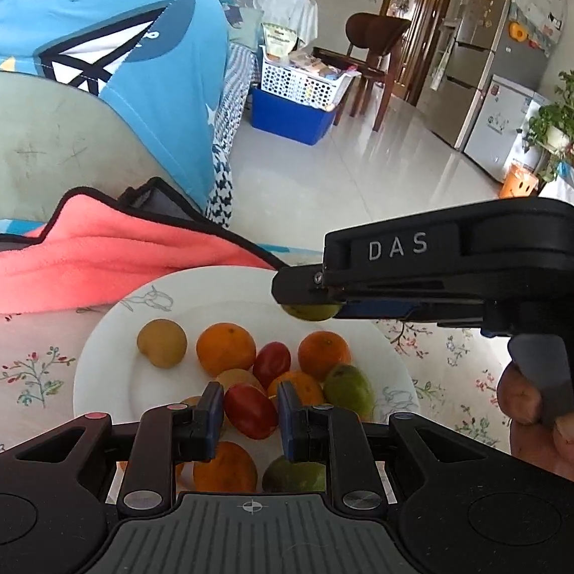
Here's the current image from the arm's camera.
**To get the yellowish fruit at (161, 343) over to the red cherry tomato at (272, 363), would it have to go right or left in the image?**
Right.

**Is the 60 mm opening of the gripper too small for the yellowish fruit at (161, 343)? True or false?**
False.

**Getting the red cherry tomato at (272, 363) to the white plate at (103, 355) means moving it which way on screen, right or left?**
Left.

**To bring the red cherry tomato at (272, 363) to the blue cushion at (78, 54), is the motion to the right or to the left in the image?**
Left.

